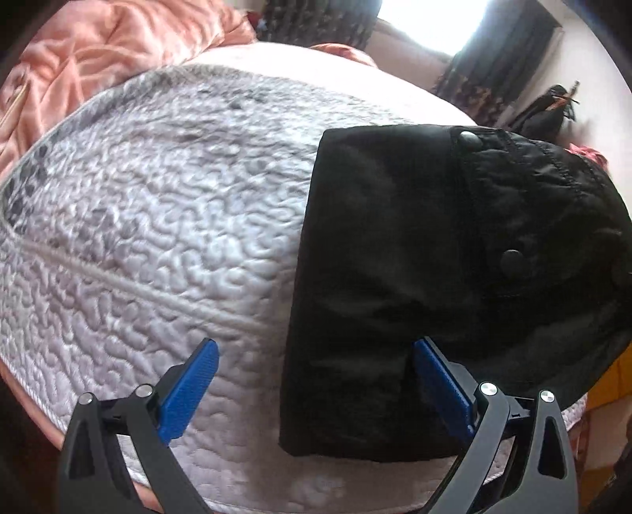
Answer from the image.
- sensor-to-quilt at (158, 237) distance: 0.196 meters
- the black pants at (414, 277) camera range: 0.117 meters
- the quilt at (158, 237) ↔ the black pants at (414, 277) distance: 0.218 meters
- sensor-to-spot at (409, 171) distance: 0.136 meters
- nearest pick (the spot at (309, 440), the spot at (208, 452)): The spot at (309, 440)
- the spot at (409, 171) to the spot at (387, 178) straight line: 0.016 meters
